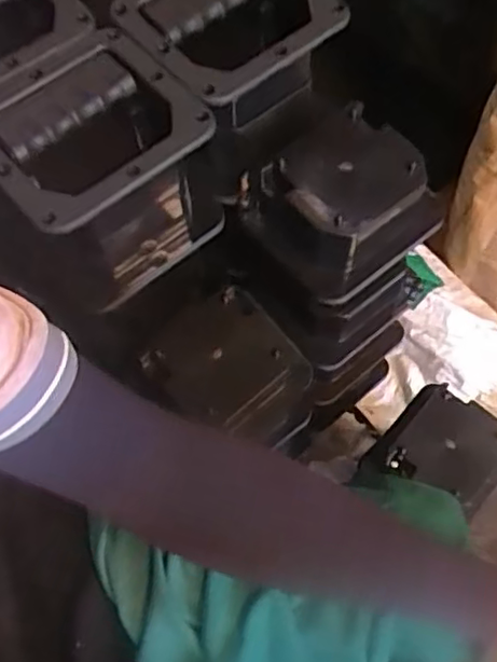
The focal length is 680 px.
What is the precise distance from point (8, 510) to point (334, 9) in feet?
1.532

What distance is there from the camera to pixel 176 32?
58.2 centimetres

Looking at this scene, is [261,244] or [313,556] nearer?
[313,556]

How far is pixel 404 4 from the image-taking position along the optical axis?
4.300 feet

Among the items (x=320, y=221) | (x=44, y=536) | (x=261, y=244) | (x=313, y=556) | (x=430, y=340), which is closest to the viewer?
(x=313, y=556)

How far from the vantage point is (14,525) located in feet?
1.666

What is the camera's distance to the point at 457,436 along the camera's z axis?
27.99 inches

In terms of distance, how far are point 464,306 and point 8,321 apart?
0.721m

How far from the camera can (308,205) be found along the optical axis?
559mm

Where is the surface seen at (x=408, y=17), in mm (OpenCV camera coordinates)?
(299, -581, 1305)

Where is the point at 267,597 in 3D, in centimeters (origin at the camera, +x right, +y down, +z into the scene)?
(1.3, 17.5, 43.4)

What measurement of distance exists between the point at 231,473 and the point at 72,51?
360mm

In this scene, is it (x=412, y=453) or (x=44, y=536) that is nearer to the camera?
(x=44, y=536)

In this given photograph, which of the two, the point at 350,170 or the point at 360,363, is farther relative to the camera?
the point at 360,363

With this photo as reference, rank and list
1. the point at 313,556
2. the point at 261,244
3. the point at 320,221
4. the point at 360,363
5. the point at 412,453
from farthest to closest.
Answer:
the point at 360,363 > the point at 412,453 > the point at 261,244 > the point at 320,221 > the point at 313,556

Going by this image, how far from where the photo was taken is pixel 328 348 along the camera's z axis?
708 mm

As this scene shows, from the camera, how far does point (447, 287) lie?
97.1 centimetres

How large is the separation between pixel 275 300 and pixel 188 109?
0.225 meters

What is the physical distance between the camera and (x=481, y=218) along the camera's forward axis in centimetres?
90.7

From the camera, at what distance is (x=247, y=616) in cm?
43.3

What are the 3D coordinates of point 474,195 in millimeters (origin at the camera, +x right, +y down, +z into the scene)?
(303, -180, 908)

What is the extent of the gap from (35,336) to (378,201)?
0.321m

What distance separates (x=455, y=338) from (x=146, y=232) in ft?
1.615
